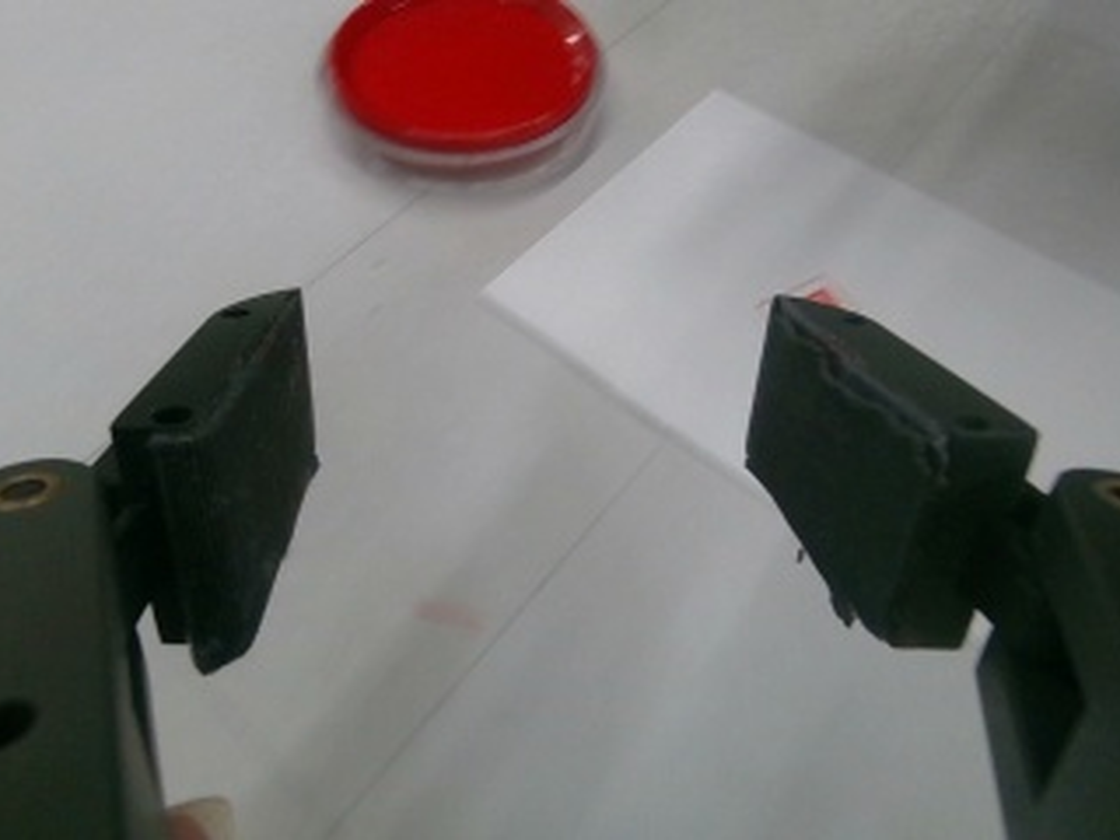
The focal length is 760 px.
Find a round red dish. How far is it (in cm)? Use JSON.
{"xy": [463, 75], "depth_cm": 21.1}
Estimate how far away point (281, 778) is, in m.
0.133
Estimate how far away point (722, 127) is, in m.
0.218
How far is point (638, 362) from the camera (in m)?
0.177
